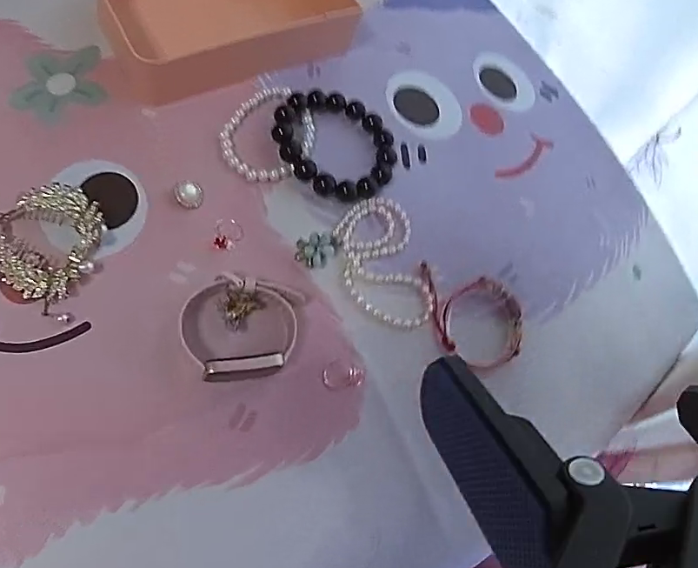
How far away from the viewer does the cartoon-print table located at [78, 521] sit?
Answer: Around 24.3 centimetres.
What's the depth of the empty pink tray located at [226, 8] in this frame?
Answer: Roughly 39.0 centimetres.
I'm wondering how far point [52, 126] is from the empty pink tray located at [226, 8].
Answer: Around 18.0 centimetres.
